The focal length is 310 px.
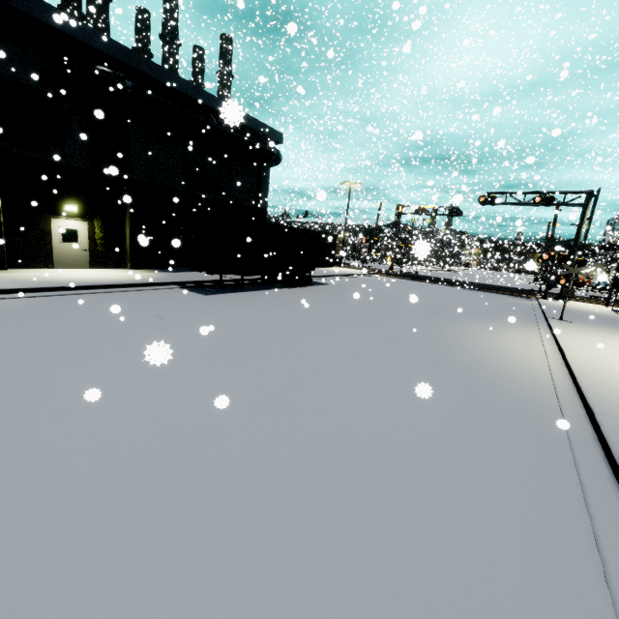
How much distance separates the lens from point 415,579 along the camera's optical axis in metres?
2.65

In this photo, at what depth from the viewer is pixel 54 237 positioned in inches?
583

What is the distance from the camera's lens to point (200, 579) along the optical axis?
2469 millimetres

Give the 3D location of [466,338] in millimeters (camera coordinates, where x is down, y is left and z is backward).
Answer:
(1054, -5618, -11062)

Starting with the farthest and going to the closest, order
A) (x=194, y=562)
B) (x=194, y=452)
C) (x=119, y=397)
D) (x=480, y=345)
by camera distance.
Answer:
(x=480, y=345), (x=119, y=397), (x=194, y=452), (x=194, y=562)

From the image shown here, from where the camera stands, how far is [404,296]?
67.3 feet

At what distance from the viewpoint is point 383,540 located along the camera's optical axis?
299 centimetres

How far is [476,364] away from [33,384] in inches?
381

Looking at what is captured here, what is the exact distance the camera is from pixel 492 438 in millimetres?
4918

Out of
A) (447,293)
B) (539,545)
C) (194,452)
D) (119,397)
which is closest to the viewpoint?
(539,545)

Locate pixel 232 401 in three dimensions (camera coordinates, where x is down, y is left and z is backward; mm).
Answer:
(1545, 1286, -5176)

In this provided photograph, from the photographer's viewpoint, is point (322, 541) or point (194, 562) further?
point (322, 541)

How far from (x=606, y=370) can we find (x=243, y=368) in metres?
9.43

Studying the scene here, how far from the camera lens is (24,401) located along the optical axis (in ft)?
15.0

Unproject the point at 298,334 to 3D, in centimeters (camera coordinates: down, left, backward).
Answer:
(75, 34, -947)

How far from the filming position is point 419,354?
874cm

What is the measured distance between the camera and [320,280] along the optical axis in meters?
24.9

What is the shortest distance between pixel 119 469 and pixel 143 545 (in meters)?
1.11

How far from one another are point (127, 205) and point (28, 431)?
15.9 metres

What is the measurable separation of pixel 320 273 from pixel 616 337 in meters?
19.6

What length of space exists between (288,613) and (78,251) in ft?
60.6

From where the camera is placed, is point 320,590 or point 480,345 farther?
point 480,345

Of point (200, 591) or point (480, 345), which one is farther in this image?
point (480, 345)
